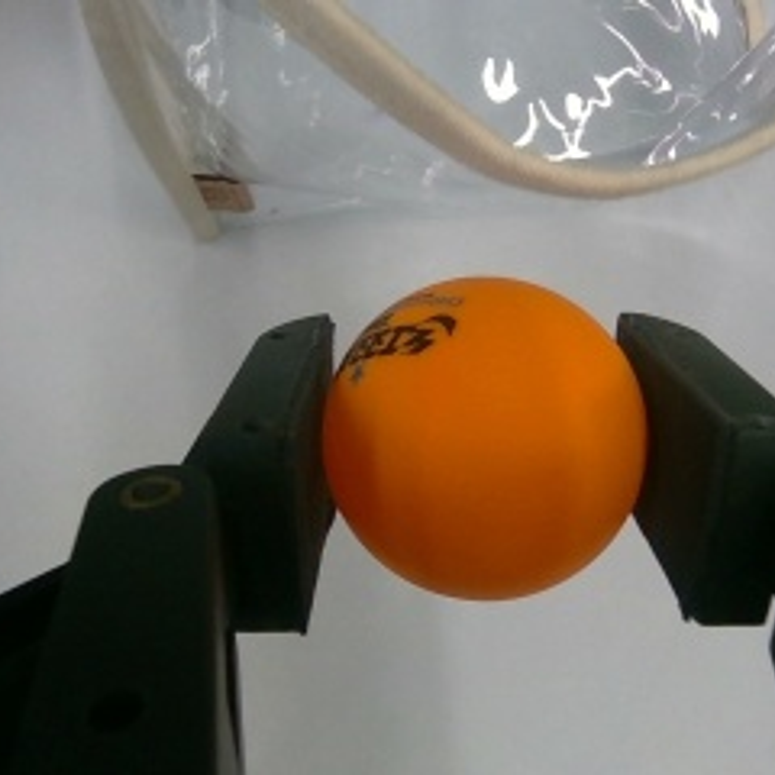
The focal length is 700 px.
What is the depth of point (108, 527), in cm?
6.7
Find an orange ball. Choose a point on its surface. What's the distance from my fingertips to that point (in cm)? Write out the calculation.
Where the fingertips would meet: pixel (480, 441), depth ~ 11.2 cm
Orange ball: pixel (479, 437), depth ~ 8.1 cm
Forward = object depth - fingertip depth = 8.1 - 11.2 = -3.1 cm
Right of the fingertips ~ -0.3 cm
Down from the fingertips ~ -0.3 cm
Straight-line distance = sqrt(forward**2 + right**2 + down**2) = sqrt((-3.1)**2 + (-0.3)**2 + (-0.3)**2) = 3.1 cm
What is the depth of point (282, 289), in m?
0.299
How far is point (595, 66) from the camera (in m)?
0.293
